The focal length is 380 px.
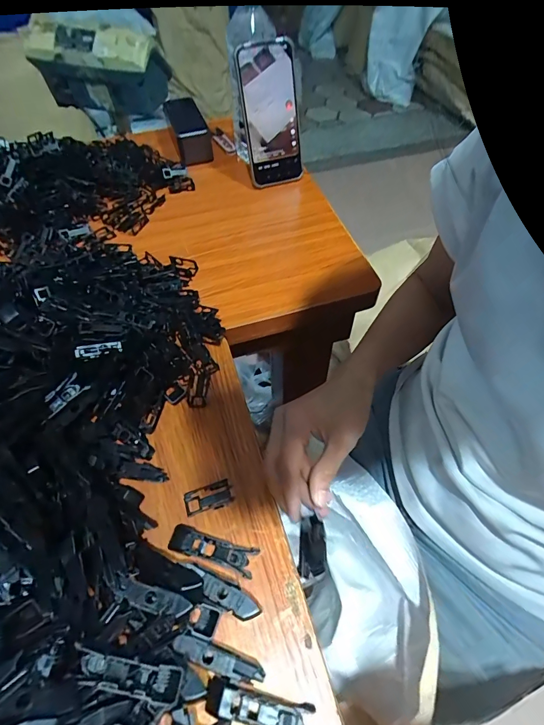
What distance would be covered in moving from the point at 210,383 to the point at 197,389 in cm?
1.5

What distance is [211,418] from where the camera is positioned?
1.192ft

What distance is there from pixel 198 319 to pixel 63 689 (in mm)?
301

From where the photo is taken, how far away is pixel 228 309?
0.441 m

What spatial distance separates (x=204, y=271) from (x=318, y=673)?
0.409m

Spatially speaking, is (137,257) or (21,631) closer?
(21,631)

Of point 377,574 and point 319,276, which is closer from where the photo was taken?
point 377,574

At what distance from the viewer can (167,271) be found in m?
0.451

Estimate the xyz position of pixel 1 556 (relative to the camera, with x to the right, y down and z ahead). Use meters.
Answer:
(-0.170, 0.122, 0.238)

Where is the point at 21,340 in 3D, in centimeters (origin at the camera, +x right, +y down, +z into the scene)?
(-23.4, -2.1, 35.4)

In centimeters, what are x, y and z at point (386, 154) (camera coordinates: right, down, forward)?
(53.0, -96.2, 175.6)

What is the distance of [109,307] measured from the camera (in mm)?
383

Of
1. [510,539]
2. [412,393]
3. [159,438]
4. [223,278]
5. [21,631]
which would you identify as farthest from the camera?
[223,278]

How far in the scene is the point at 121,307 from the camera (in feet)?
1.271

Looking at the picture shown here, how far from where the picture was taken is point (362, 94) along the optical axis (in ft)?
6.538

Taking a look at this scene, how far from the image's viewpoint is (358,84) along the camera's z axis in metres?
2.021

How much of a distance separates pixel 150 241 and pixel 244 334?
19.3cm

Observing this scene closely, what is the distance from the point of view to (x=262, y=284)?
463 millimetres

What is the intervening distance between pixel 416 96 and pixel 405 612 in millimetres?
2279

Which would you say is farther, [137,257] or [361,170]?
[361,170]

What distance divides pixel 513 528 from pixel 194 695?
24.9 centimetres

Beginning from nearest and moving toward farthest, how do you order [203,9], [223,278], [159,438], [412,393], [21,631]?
[21,631] → [159,438] → [412,393] → [223,278] → [203,9]

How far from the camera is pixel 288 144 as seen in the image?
21.47 inches
